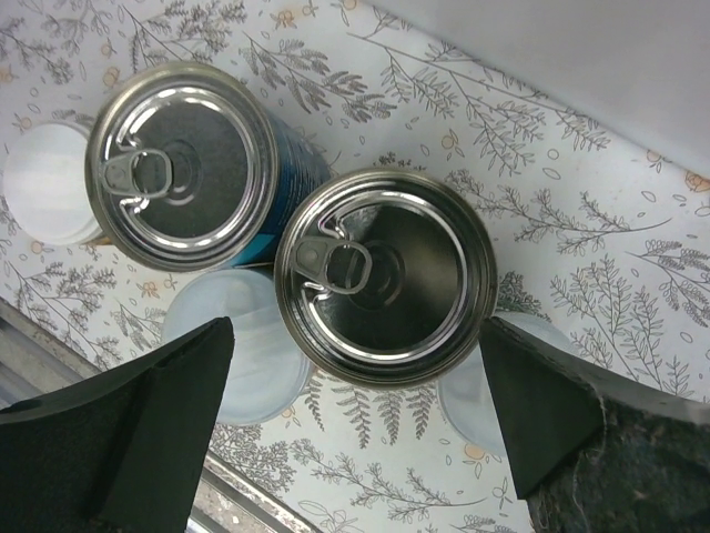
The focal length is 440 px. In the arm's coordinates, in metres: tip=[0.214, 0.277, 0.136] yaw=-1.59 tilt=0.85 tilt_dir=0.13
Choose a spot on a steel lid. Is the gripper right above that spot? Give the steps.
Steel lid: pixel (385, 274)
Spot straight below the gripper: (366, 317)
Offset right in the picture ≈ 0.008 m
Offset up in the picture ≈ 0.016 m
Picture right, in the arm's axes = (cos(yaw), sin(yaw)) = (cos(-1.59), sin(-1.59)) = (-0.019, -1.000)
Picture up, in the arm's axes = (-sin(yaw), cos(yaw)) = (1.000, -0.019)
Move = offset right * picture right + offset up * picture up = 0.008 * (-0.019, -1.000) + 0.016 * (1.000, -0.019) = (0.016, -0.008) m
Target = tip + move = (0.214, 0.277) + (0.016, -0.008) = (0.230, 0.269) m
Distance to move = sqrt(0.016^2 + (-0.008)^2) = 0.018 m
Lined up (within 0.02 m)? 0.018 < 0.02, so yes
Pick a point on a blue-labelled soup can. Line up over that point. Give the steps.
Blue-labelled soup can: pixel (198, 178)
Spot straight below the gripper: (366, 317)
Offset right in the picture ≈ -0.070 m
Offset up in the picture ≈ 0.056 m
Picture right, in the arm's axes = (cos(yaw), sin(yaw)) = (cos(-1.59), sin(-1.59)) = (-0.019, -1.000)
Picture up, in the arm's axes = (-sin(yaw), cos(yaw)) = (1.000, -0.019)
Move = offset right * picture right + offset up * picture up = -0.070 * (-0.019, -1.000) + 0.056 * (1.000, -0.019) = (0.057, 0.069) m
Target = tip + move = (0.214, 0.277) + (0.057, 0.069) = (0.271, 0.346) m
Distance to move = sqrt(0.057^2 + 0.069^2) = 0.089 m
Lined up already (within 0.02 m)? 0.089 >= 0.02, so no
